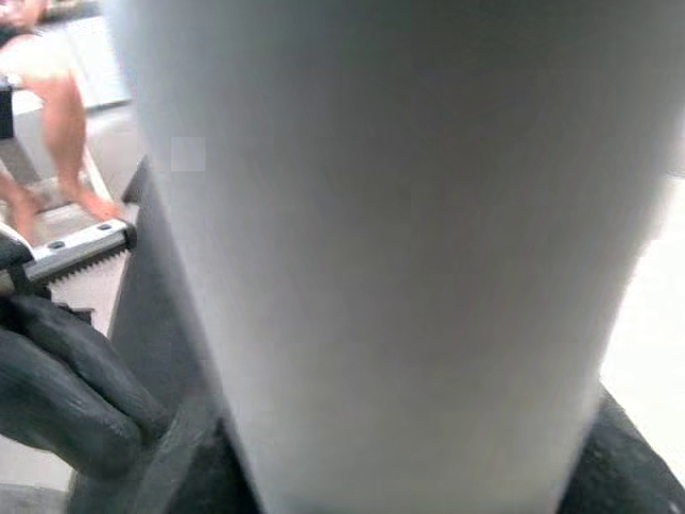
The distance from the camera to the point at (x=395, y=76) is 4 centimetres.
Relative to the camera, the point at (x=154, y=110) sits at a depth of 4 centimetres.
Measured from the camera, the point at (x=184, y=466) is 6 centimetres away.
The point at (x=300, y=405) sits 6 centimetres from the camera.
